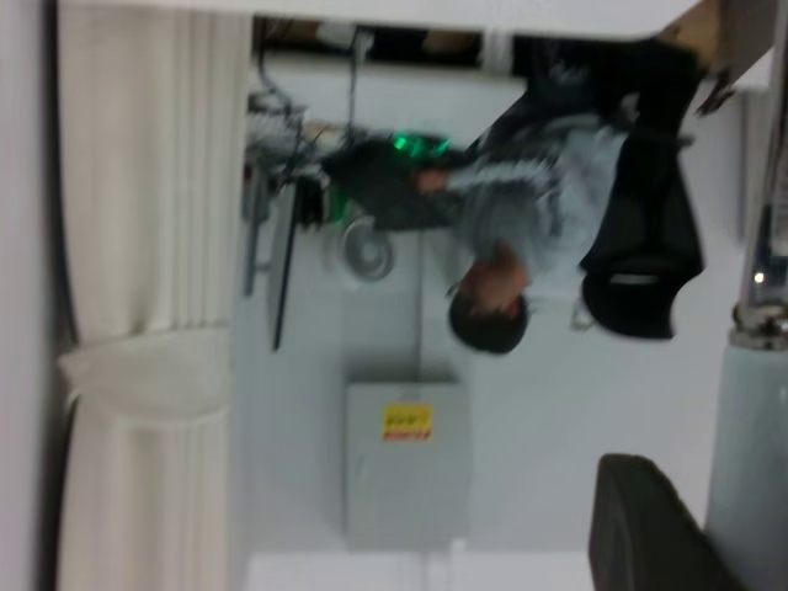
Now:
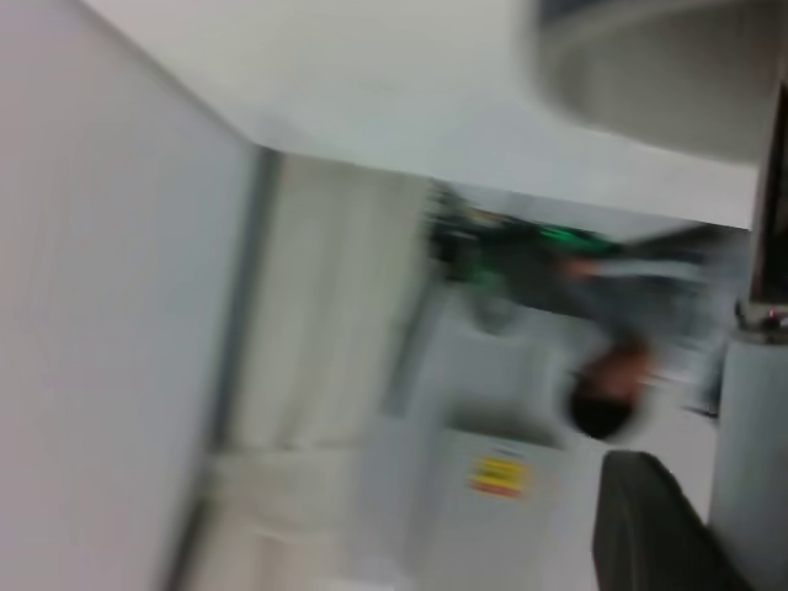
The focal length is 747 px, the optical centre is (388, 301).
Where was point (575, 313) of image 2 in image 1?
[441, 225]
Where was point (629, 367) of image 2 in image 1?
[503, 278]
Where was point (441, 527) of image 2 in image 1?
[355, 485]
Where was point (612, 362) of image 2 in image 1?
[487, 277]
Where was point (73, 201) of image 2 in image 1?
out of view
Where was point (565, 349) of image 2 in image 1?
[446, 288]
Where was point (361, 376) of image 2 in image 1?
[212, 248]
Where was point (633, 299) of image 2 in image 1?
[496, 211]
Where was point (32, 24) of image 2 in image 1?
out of view
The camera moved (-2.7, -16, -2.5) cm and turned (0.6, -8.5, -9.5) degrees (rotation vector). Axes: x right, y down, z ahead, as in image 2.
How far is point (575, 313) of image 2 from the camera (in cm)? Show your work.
Match in image 1: (441, 225)
Lens distortion: small
With the camera's turn undone = (441, 225) rotated by (-0.6, 8.5, 9.5) degrees = (565, 251)
Disparity in y = 251 - 313 = -62 px
Pixels from centre = 251 - 301 = -50 px
Depth = (focal length * move down - pixels from centre * move ahead) / disparity = (747 * (-16) - (-50) * (-2.5)) / (-62) = (-11952 - 125) / (-62) = -12077 / (-62) = 194.8 cm
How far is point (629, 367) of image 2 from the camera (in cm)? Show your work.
Match in image 1: (503, 278)
Lens distortion: small
With the camera's turn undone = (503, 278) rotated by (-0.6, 8.5, 9.5) degrees = (621, 315)
Disparity in y = 315 - 367 = -52 px
Pixels from centre = 315 - 301 = 14 px
Depth = (focal length * move down - pixels from centre * move ahead) / disparity = (747 * (-16) - 14 * (-2.5)) / (-52) = (-11952 - (-35)) / (-52) = -11917 / (-52) = 229.2 cm
